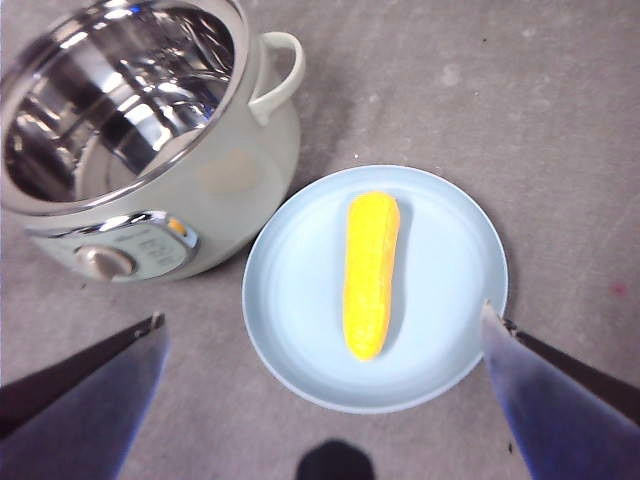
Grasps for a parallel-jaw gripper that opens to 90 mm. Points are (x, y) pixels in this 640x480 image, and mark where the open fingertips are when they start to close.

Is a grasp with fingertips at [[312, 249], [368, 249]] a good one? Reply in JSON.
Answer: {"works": false, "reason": "finger_hits_object"}

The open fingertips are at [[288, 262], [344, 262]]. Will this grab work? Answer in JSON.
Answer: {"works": false, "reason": "misses"}

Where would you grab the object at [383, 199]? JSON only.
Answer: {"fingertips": [[337, 281], [410, 278]]}

